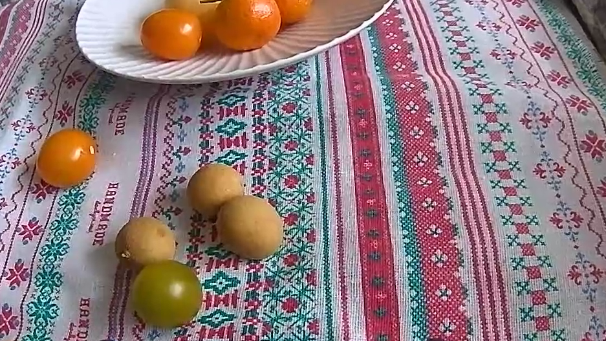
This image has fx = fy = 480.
<question>Where the green tomato located at (x=166, y=293) is the reference, is the orange tomato located at (x=66, y=158) right or left of it in the photo?</question>
<answer>left</answer>
<question>Which direction on screen, down or up, brings the green tomato located at (x=166, y=293) to the orange tomato located at (x=66, y=158)?</question>
<answer>up</answer>
<question>versus the green tomato located at (x=166, y=293), is the white ribbed plate located at (x=120, y=32) farther or closer in camera depth?</question>
<answer>farther</answer>
<question>Hey, the place where the white ribbed plate located at (x=120, y=32) is: how would the orange tomato located at (x=66, y=158) have to move to get there, in the camera's left/right, up/down and forward/back? [millimetres]</question>
<answer>right: 13 / up: 89 / forward: 40</answer>
<question>Is the green tomato located at (x=166, y=293) too wide to go between the gripper's fingers at their full opening of 50 millimetres?</question>
<answer>No</answer>
